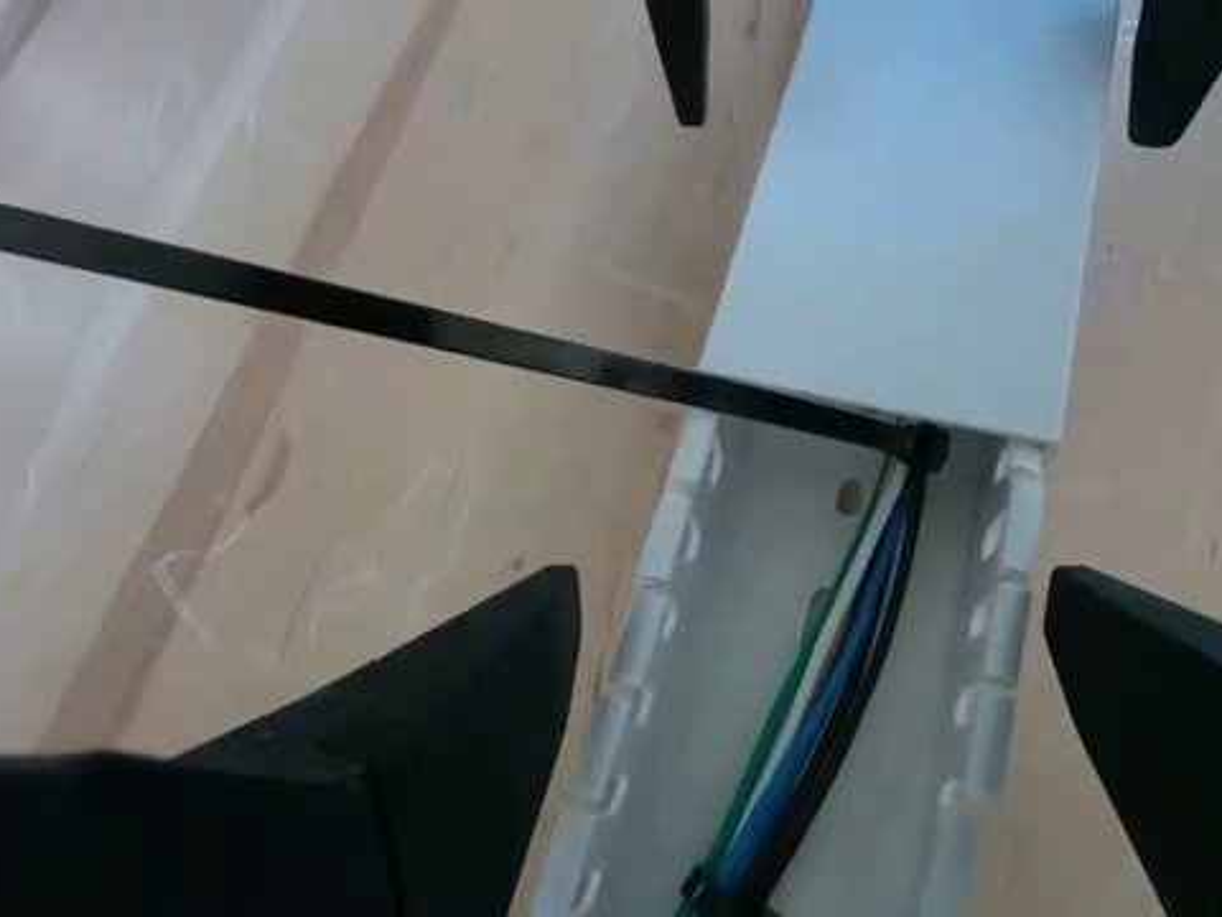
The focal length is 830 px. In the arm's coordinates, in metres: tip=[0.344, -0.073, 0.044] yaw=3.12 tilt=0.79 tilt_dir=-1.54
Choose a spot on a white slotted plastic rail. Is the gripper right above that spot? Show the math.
White slotted plastic rail: at (777, 689)
Where the gripper would land: (789, 682)
Gap right in the picture ≈ -0.003 m
Gap up in the picture ≈ 0.000 m
Picture right, in the arm's axes = (cos(yaw), sin(yaw)) = (cos(3.12), sin(3.12)) = (-1.000, 0.022)
Picture up, in the arm's axes = (-sin(yaw), cos(yaw)) = (-0.022, -1.000)
Move = gap right · picture right + gap up · picture up = -0.003 · (-1.000, 0.022) + 0.000 · (-0.022, -1.000) = (0.003, 0.000) m
Target = tip + move = (0.344, -0.073) + (0.003, 0.000) = (0.347, -0.073) m
Distance to move = √(0.003² + 0.000²) = 0.003 m
Lined up (within 0.02 m)? 0.003 < 0.02, so yes
